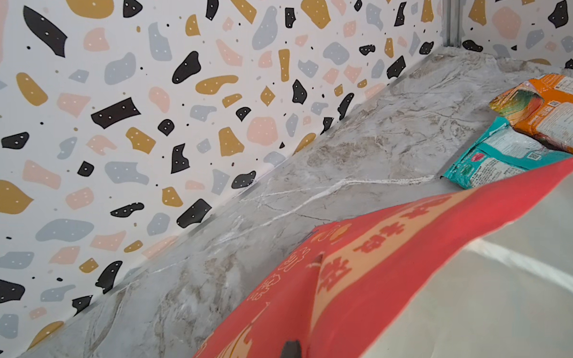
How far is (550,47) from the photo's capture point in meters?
0.56

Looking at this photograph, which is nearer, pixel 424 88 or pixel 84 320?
pixel 84 320

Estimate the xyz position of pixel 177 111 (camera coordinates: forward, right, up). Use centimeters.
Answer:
(46.2, -15.0, 8.8)

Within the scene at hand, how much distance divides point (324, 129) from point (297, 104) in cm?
8.9

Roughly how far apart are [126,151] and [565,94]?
1.991 feet

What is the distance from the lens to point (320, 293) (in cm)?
10.7

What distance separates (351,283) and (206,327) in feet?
1.13

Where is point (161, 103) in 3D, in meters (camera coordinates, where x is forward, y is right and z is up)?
(0.446, -0.166, 0.095)

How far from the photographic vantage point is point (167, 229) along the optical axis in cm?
52.8

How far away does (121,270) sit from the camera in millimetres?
513

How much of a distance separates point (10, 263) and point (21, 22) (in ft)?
0.89

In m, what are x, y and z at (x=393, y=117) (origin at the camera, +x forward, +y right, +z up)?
(0.564, 0.194, 0.103)

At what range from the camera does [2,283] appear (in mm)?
431

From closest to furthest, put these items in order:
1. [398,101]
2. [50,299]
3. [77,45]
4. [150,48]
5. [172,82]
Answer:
[77,45], [150,48], [172,82], [50,299], [398,101]

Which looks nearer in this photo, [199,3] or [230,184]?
[199,3]

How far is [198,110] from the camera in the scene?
47.7 centimetres

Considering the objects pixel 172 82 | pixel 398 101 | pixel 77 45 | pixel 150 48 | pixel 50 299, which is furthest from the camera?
pixel 398 101

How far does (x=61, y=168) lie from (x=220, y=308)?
254 mm

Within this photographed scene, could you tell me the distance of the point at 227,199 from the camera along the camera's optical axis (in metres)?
0.57

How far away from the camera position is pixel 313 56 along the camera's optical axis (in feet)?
1.78

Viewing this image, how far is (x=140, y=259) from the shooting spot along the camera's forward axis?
52.2 centimetres

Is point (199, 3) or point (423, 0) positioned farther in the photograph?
point (423, 0)

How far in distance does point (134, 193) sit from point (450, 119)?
50.4 cm
